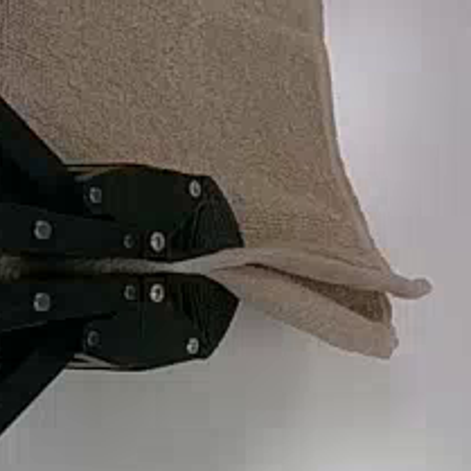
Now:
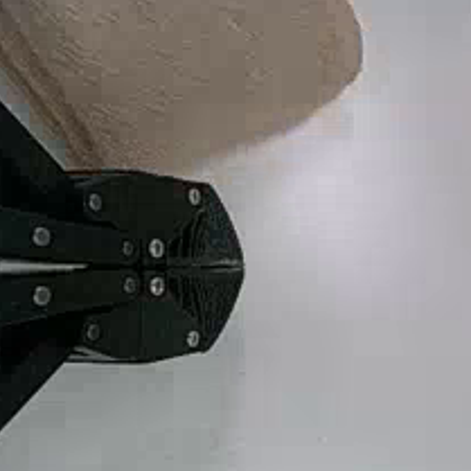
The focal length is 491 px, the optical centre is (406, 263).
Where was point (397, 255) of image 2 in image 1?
[387, 96]
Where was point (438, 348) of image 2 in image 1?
[426, 178]
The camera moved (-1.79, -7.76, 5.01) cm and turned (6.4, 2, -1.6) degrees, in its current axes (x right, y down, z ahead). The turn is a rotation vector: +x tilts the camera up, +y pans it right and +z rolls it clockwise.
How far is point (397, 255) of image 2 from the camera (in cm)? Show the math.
Same point in image 1: (387, 96)
Lens distortion: small
Without the rotation = (387, 96) rotated by (-6.4, -2, 1.6) degrees = (374, 154)
Parallax in y = 154 - 255 = -101 px
Pixels from centre = 154 - 263 = -109 px
Depth = (focal length * move down - pixels from centre * move ahead) / parallax = (491 * (-7.76) - (-109) * 5.01) / (-101) = (-3810.16 - (-546.09)) / (-101) = -3264.07 / (-101) = 32.3 cm
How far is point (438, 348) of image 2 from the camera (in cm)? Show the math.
Same point in image 1: (426, 178)
Lens distortion: small
Without the rotation = (426, 178) rotated by (-6.4, -2, 1.6) degrees = (410, 234)
Parallax in y = 234 - 348 = -114 px
Pixels from centre = 234 - 263 = -29 px
Depth = (focal length * move down - pixels from centre * move ahead) / parallax = (491 * (-7.76) - (-29) * 5.01) / (-114) = (-3810.16 - (-145.29)) / (-114) = -3664.87 / (-114) = 32.1 cm
